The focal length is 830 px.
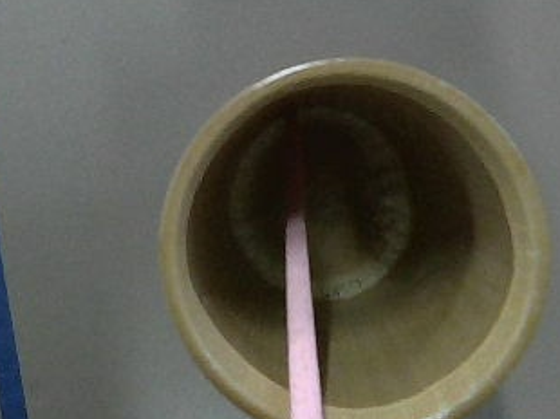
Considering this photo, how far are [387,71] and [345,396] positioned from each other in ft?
0.249

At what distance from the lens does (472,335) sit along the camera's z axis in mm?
198

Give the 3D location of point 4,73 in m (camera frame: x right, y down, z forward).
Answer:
(-0.102, -0.050, 0.303)

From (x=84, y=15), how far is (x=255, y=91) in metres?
0.146

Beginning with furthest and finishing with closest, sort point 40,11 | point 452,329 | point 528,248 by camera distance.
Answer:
point 40,11
point 452,329
point 528,248

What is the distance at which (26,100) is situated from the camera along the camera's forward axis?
11.96 inches

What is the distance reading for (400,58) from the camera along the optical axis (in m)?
0.304

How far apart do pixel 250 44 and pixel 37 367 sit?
14.4cm

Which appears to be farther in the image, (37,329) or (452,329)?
(37,329)

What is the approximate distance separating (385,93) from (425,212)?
0.242 feet

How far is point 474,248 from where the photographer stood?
21.5 centimetres

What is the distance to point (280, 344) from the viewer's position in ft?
0.729

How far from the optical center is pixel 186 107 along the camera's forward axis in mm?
305

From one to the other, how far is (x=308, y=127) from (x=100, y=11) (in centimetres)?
9.0

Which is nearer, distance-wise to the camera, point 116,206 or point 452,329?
point 452,329

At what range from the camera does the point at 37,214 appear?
0.308 meters

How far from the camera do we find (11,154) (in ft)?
1.003

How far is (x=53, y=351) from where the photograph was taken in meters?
0.313

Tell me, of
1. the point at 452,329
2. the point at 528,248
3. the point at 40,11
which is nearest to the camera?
the point at 528,248

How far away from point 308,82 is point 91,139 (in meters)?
0.146

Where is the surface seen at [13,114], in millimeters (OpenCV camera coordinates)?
(-99, -35, 304)

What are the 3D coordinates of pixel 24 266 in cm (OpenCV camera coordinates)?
(-9.5, 2.1, 31.0)
